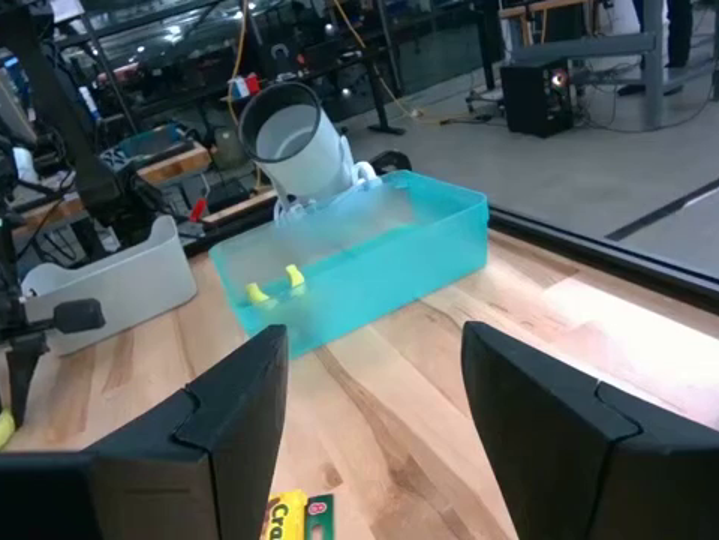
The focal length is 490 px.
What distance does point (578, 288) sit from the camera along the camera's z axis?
1.339 feet

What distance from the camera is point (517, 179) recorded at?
2918mm

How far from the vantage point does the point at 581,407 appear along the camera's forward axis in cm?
7.1

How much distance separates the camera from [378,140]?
4.547m

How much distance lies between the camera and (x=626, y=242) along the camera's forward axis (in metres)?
2.015

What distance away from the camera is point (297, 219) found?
1.884 feet

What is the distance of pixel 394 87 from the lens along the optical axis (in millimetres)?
4532

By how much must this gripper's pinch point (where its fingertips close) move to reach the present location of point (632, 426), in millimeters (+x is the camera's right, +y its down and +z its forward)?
(31, 3, -44)

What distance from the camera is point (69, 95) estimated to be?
60.1 centimetres

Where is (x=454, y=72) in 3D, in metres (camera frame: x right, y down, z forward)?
(0.907, -1.888, 4.716)

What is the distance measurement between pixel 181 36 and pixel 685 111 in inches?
138.32

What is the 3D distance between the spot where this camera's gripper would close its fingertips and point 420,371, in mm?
271

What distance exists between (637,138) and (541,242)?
116.83 inches

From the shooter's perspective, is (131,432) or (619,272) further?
(619,272)

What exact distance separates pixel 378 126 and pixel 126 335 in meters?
4.484

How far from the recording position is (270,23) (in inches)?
151.87

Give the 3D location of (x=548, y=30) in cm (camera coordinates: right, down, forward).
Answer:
(126.4, -159.7, 330.0)

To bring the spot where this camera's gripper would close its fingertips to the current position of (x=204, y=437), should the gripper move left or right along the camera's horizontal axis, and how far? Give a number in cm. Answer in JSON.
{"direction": "left", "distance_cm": 2.5}

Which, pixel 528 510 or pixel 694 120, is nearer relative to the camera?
pixel 528 510

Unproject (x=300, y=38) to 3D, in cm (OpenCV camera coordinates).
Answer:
(-48.6, -189.4, 396.5)

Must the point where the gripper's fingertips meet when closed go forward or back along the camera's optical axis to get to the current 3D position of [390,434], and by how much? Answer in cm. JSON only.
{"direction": "forward", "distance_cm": 21.5}

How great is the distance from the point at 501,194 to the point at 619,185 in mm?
589

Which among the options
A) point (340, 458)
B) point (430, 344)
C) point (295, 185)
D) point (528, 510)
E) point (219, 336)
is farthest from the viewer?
point (295, 185)

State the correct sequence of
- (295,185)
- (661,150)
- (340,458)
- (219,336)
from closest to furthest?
(340,458) → (219,336) → (295,185) → (661,150)

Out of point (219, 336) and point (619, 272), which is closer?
point (619, 272)

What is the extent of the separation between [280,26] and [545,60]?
2.051 metres

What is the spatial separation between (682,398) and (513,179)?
280.5cm
